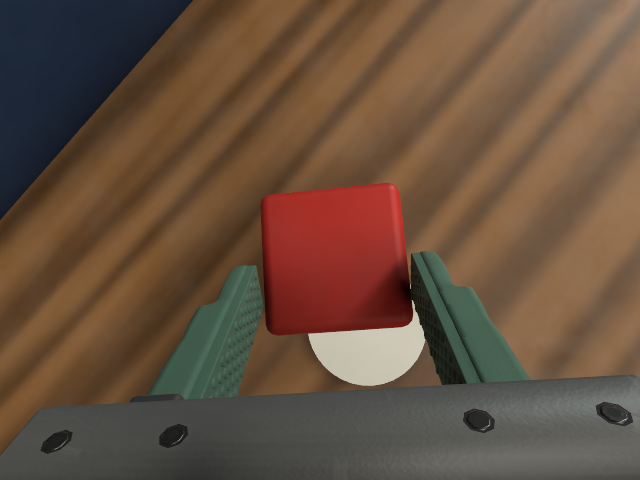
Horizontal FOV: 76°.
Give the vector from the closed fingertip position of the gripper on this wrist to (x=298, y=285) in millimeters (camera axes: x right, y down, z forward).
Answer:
(-15, 2, 1)

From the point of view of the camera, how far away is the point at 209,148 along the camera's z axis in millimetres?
360

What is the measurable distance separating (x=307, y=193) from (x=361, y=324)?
0.191 ft

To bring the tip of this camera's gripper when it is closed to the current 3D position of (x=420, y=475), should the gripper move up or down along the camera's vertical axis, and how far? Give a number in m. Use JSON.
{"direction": "down", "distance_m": 0.017}

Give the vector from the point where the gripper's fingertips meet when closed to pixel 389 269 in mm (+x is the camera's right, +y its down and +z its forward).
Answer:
(22, -5, -2)

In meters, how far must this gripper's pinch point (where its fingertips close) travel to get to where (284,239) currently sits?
0.027

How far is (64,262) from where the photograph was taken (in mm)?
356

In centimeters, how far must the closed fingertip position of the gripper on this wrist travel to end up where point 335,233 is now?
1.9

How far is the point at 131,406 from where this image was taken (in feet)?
0.250

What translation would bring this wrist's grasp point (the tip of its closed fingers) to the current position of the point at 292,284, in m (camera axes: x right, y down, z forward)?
(-0.017, 0.002, 0.001)

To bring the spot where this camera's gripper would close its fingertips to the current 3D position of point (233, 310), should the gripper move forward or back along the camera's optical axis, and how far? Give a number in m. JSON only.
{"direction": "back", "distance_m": 0.033}

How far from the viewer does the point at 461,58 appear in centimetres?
34.7

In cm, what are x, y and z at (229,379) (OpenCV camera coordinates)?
(-2.6, 4.0, 11.6)

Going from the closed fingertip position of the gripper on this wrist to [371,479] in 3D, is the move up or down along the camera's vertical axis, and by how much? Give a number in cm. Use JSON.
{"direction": "down", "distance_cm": 1.8}

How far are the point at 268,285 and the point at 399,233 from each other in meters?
0.057

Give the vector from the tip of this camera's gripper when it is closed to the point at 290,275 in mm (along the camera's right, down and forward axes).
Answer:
(-18, -2, 2)

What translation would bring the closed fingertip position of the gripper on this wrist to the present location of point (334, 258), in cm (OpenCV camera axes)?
(0.0, -0.9, 0.1)

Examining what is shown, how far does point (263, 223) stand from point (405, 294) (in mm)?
65

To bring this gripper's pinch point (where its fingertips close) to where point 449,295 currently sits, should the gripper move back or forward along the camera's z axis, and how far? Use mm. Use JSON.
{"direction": "back", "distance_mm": 40}

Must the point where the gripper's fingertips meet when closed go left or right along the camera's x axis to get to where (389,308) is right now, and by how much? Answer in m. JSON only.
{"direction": "right", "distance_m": 0.021}
